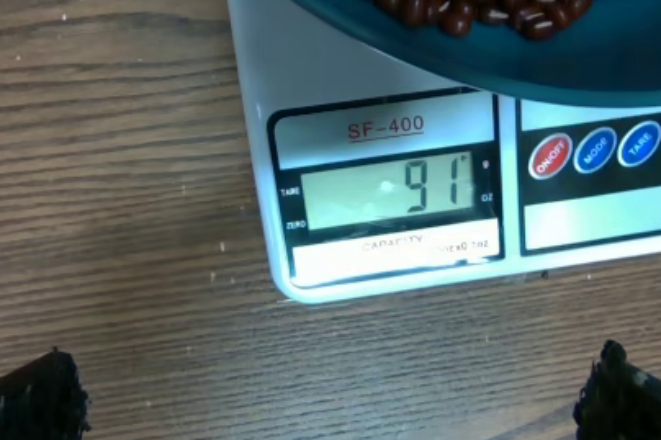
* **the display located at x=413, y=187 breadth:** 1.8 cm.
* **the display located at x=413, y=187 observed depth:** 16.2 cm.
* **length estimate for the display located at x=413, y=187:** 5.2 cm.
